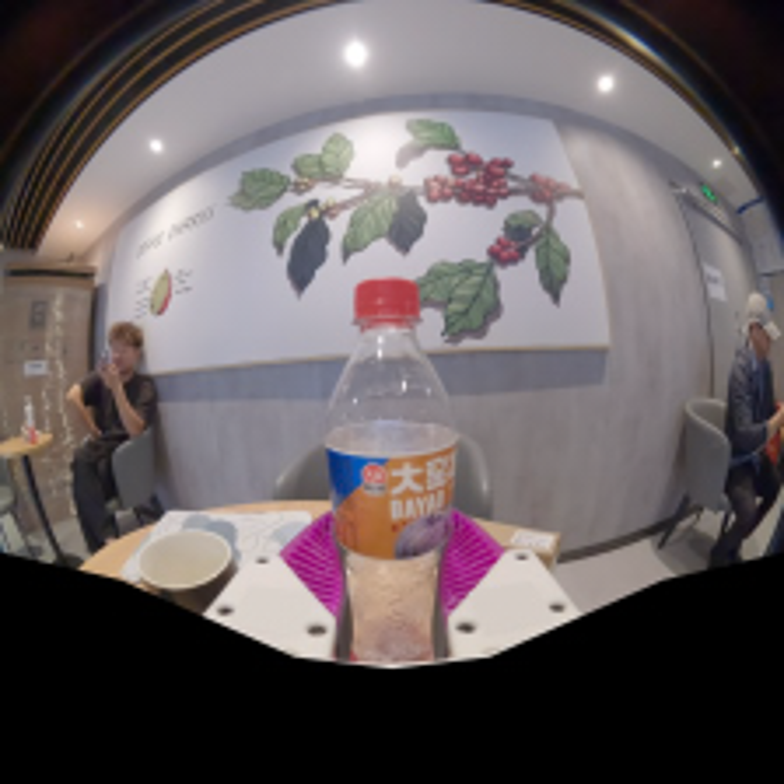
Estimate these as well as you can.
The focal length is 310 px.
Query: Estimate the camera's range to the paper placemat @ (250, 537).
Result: 34.0 centimeters
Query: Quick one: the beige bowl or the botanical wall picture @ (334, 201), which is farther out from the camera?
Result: the botanical wall picture
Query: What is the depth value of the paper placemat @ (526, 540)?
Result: 20.8 centimeters
